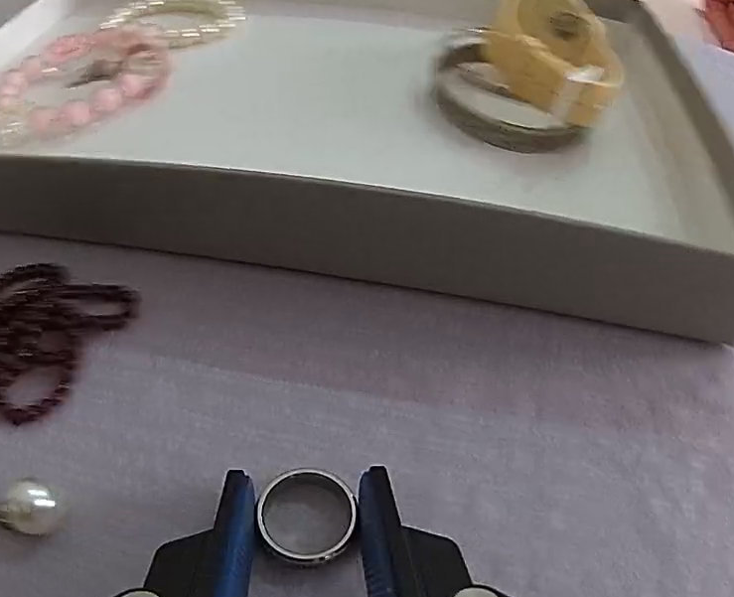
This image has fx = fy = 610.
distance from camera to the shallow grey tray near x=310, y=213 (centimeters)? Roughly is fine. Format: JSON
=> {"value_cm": 15}
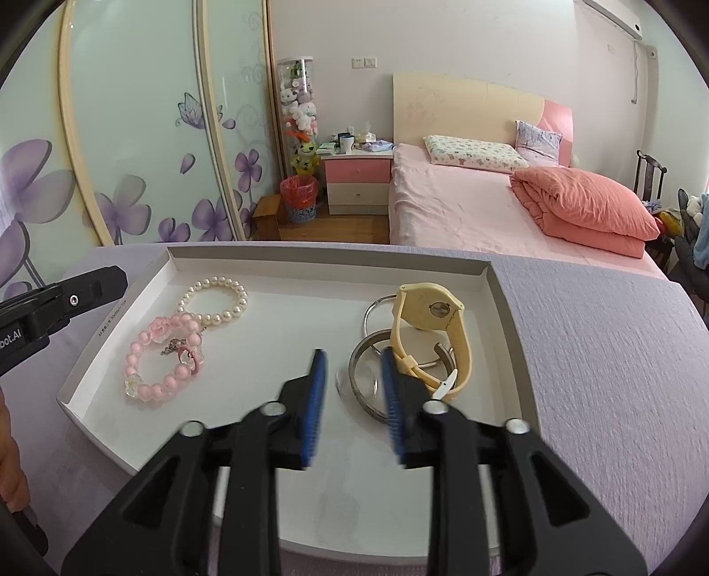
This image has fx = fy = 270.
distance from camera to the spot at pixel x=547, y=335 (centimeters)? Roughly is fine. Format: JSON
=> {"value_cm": 19}
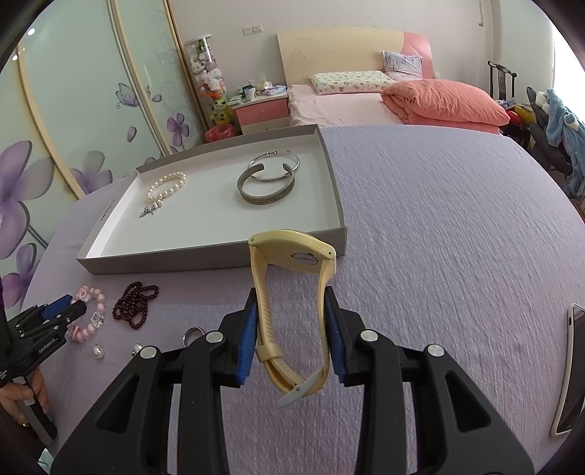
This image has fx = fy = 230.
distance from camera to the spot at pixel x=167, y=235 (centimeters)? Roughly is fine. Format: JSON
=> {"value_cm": 23}
